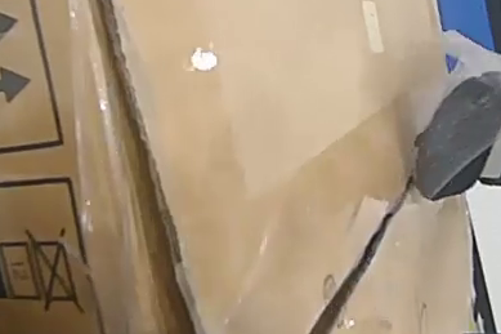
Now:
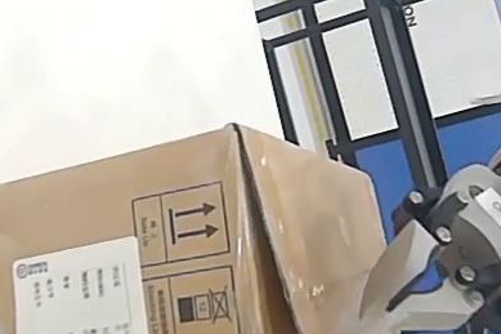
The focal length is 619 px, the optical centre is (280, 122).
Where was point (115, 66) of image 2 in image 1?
out of view
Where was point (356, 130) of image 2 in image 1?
out of view
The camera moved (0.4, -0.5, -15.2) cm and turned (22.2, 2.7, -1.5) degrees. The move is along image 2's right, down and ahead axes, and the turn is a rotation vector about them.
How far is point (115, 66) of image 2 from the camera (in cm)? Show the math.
Same point in image 1: out of view, so can't triangulate
Depth ~ 49.8 cm
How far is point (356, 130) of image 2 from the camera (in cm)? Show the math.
Same point in image 1: out of view, so can't triangulate
Depth ~ 336.3 cm
